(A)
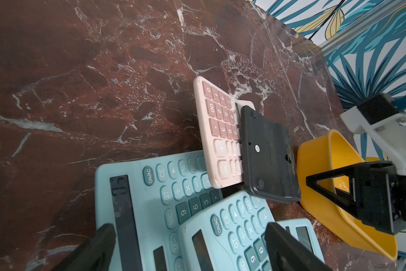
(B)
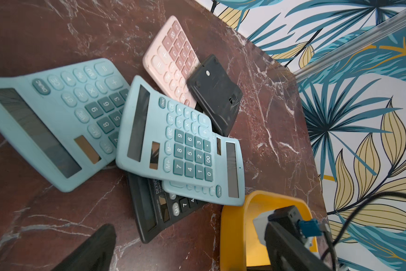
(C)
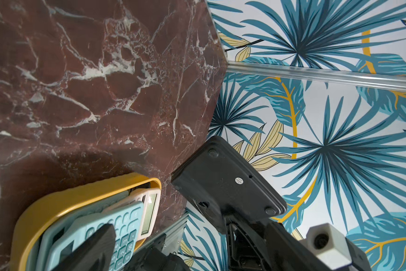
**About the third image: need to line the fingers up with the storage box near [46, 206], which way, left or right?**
Horizontally, the storage box near [46, 206] is offset from the gripper to the left.

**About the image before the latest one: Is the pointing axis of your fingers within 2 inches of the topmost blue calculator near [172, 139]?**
yes

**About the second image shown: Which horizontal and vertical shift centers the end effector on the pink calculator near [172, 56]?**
To line the gripper up with the pink calculator near [172, 56], it should move 1.1 inches left and 3.4 inches up.

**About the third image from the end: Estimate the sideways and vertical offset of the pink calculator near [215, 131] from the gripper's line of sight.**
Along its own axes, the gripper should go toward the pink calculator near [215, 131] by 1.1 inches right and 0.7 inches up.

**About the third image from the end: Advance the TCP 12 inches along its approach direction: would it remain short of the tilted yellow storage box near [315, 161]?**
no

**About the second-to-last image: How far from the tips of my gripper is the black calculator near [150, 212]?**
The black calculator near [150, 212] lies roughly 4.7 inches from the fingertips.

